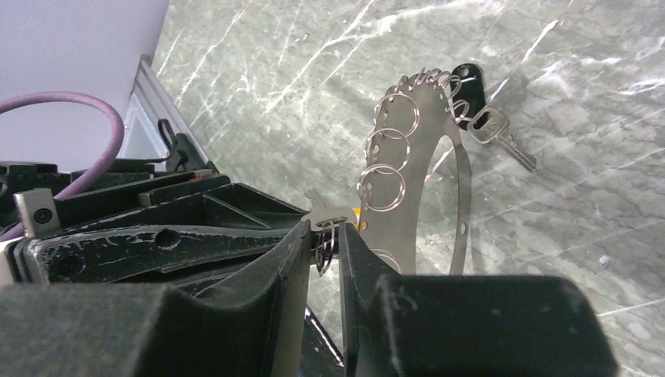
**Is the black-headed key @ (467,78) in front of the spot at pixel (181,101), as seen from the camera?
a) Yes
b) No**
a)

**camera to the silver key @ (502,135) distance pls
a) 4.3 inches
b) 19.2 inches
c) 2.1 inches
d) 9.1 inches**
d)

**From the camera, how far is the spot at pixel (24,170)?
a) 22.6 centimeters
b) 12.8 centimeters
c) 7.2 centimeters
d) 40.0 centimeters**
a)

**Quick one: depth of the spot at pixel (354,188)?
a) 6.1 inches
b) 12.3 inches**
b)

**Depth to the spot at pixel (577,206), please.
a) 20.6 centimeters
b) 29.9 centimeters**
a)

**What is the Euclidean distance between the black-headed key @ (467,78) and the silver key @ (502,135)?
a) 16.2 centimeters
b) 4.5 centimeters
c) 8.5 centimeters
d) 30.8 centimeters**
b)

